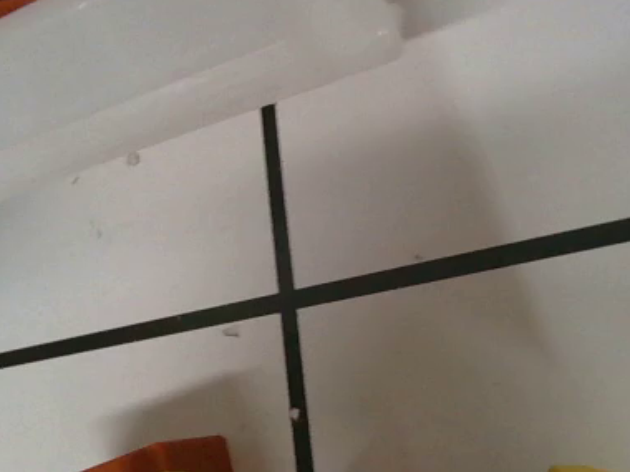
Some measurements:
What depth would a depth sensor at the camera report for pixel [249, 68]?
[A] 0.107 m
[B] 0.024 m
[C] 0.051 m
A
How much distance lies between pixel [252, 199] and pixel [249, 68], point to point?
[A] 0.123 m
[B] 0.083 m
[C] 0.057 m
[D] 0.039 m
D
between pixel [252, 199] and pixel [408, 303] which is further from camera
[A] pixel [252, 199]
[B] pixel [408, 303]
A
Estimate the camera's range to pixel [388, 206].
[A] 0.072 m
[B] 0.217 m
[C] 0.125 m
C
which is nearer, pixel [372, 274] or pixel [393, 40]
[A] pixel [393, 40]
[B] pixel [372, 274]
A
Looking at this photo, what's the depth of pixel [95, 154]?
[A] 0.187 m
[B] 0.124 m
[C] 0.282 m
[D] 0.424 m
B
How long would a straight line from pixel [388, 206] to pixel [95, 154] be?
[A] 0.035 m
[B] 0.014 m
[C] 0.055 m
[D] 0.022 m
C
